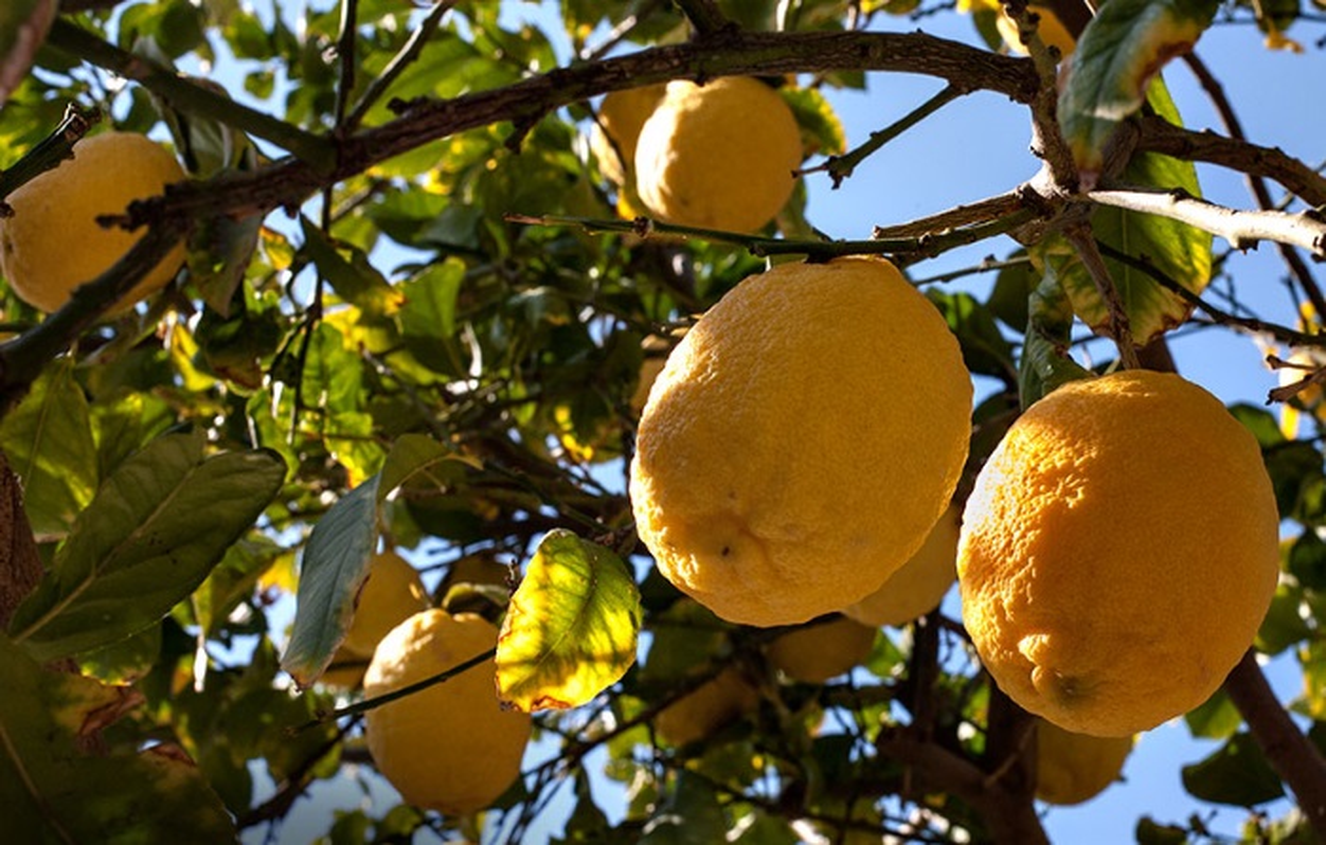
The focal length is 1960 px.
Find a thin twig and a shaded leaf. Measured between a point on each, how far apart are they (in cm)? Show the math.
Thin twig: at (883, 137), depth ≈ 65.5 cm
Shaded leaf: at (144, 544), depth ≈ 64.5 cm
Offset in the image plane ≈ 28.0 cm
Depth offset = 65.5 - 64.5 = 1.0 cm
Straight-line distance = √(offset in the image plane² + depth offset²) = √(28.0² + 1.0²) = 28.0 cm
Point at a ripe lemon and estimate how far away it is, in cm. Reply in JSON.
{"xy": [802, 442], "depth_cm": 56.5}
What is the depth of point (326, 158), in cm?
53.9
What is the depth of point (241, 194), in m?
0.523
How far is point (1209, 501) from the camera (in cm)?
56.8
